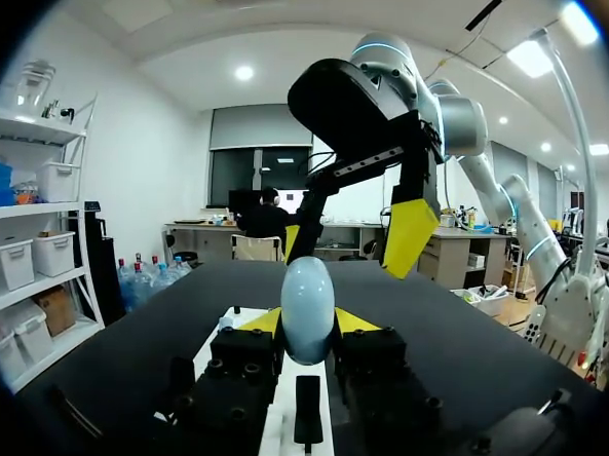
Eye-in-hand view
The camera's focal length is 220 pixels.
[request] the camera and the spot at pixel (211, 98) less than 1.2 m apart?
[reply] No
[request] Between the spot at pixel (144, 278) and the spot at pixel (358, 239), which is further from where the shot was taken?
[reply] The spot at pixel (358, 239)
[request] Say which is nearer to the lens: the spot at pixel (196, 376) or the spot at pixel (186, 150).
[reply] The spot at pixel (196, 376)
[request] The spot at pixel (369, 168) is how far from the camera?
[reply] About 0.18 m
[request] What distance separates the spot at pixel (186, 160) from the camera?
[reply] About 2.68 m
